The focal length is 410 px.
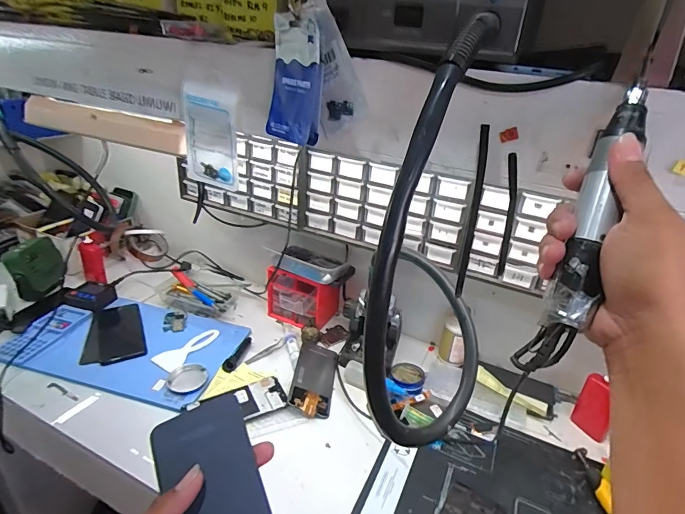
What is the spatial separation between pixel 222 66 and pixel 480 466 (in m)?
0.638

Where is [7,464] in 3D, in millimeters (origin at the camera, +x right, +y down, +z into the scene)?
(-638, 396, 813)

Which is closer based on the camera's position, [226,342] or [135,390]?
[135,390]

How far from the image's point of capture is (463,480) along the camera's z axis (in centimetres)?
57.8

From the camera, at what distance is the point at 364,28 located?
14.08 inches

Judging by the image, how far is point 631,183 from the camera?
260mm

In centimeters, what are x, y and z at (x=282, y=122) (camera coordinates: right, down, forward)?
(-6.4, -14.5, 43.6)

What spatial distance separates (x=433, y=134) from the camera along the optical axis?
0.275m

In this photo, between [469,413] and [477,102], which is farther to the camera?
[469,413]

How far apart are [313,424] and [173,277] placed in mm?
477

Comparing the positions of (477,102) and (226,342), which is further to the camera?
(226,342)

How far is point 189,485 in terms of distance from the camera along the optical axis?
304 millimetres

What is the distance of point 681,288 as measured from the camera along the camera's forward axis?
0.232 m

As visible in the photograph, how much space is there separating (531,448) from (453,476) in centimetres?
15.0

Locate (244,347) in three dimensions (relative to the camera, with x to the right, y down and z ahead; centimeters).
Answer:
(-18.7, 17.2, 79.2)

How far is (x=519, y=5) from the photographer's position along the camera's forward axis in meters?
0.307

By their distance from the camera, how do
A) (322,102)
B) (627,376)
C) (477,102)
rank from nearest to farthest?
(627,376) < (477,102) < (322,102)

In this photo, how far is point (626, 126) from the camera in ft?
0.931

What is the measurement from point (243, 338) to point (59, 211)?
0.581m

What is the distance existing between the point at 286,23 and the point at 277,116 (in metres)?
0.090

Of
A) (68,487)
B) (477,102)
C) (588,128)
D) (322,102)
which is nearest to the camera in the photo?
(588,128)

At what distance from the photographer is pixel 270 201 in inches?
29.47

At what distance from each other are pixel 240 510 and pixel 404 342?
57.7 cm
